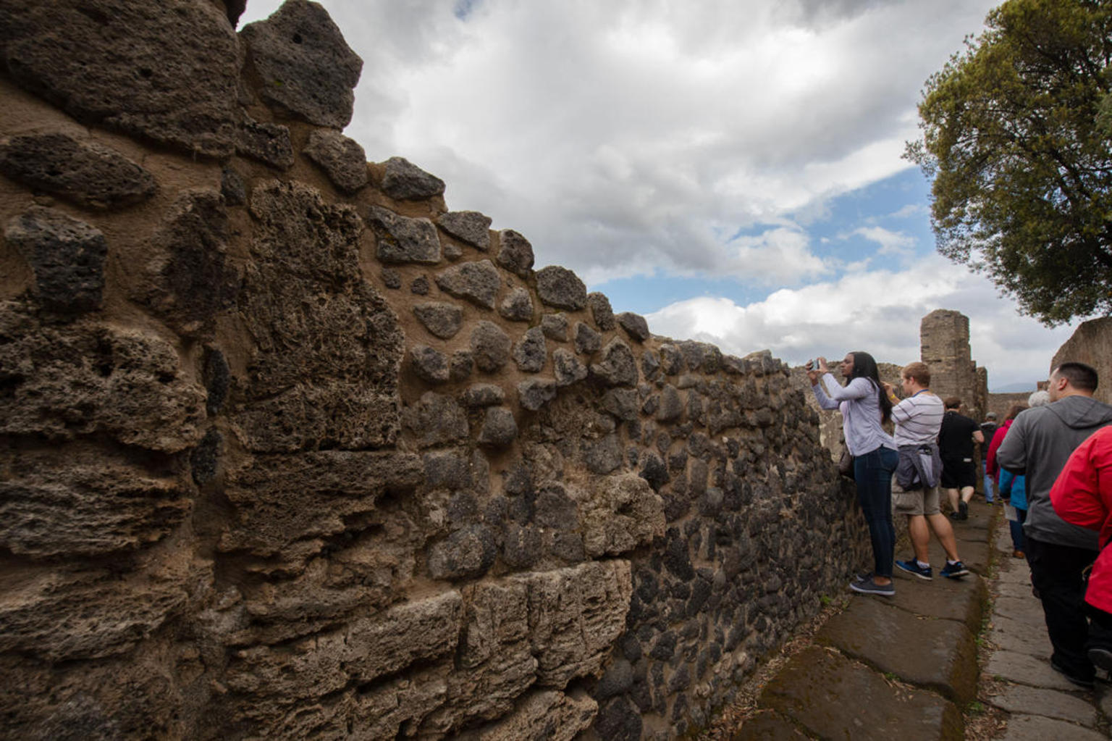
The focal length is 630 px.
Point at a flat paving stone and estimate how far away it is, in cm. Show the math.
Pixel: (908, 645)
Endpoints: (831, 618), (976, 671)
Size in pixels = sqrt((976 - 831)^2 + (671 - 618)^2) = 154 px
Physical size ≈ 91.8 cm
Depth = focal length * physical size / size in pixels = 630 * 91.8 / 154 = 375.5 cm
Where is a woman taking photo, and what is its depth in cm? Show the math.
Pixel: (865, 455)
Endpoints: (850, 353), (890, 595)
Size in pixels = sqrt((890 - 850)^2 + (595 - 353)^2) = 245 px
Physical size ≈ 168.9 cm
Depth = focal length * physical size / size in pixels = 630 * 168.9 / 245 = 434.3 cm
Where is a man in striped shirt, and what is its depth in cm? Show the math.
Pixel: (922, 472)
Endpoints: (908, 365), (931, 576)
Size in pixels = sqrt((931 - 908)^2 + (576 - 365)^2) = 212 px
Physical size ≈ 156.1 cm
Depth = focal length * physical size / size in pixels = 630 * 156.1 / 212 = 463.9 cm
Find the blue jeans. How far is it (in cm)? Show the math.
Pixel: (877, 503)
Endpoints: (873, 450), (884, 575)
Size in pixels = sqrt((884 - 873)^2 + (575 - 450)^2) = 125 px
Physical size ≈ 86.1 cm
Depth = focal length * physical size / size in pixels = 630 * 86.1 / 125 = 433.9 cm
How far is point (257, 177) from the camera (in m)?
1.877
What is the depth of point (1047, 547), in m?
3.538
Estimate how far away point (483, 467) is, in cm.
229.9
